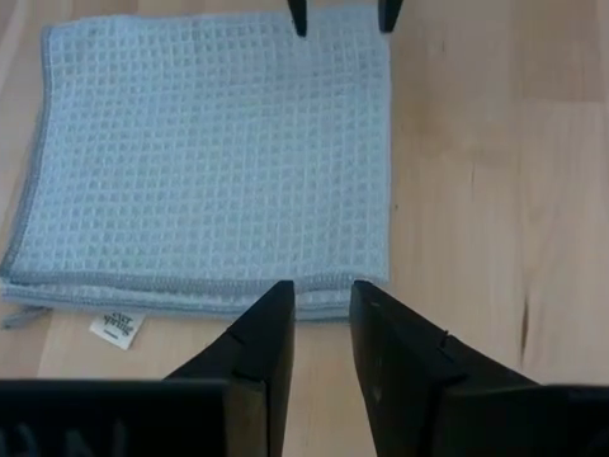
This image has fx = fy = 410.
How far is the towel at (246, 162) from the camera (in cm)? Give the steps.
Physical span ~ 21.0 cm
Edges: (30, 164), (389, 162)
Span in pixels = sqrt((389 - 30)**2 + (164 - 162)**2) = 359 px
Distance from the camera = focal length * physical span / span in pixels = 410 * 21.0 / 359 = 24.0 cm
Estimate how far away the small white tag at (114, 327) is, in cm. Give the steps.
Physical span ~ 1.6 cm
Edges: (107, 341), (122, 313)
Span in pixels = sqrt((122 - 107)**2 + (341 - 313)**2) = 32 px
Distance from the camera = focal length * physical span / span in pixels = 410 * 1.6 / 32 = 20.5 cm
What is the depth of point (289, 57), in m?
0.247
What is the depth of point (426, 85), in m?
0.231
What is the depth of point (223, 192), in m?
0.226
